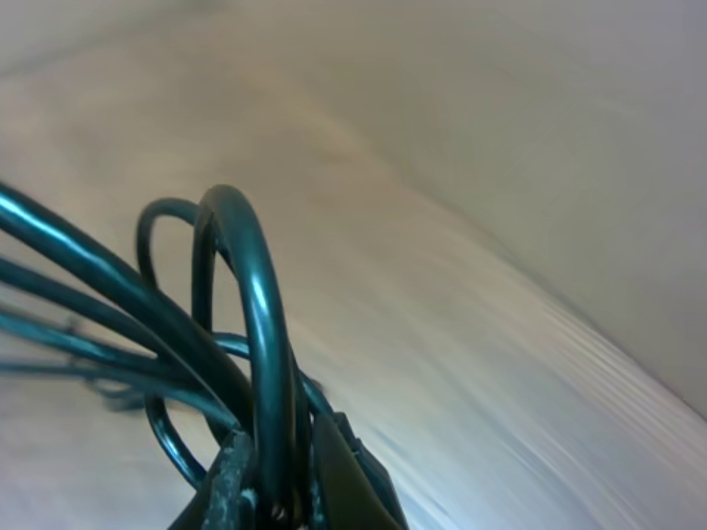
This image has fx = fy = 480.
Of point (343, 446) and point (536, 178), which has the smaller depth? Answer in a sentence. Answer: The nearer one is point (343, 446).
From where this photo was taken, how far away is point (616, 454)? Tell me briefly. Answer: 19 inches from the camera.
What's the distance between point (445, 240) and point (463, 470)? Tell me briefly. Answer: About 11 inches.
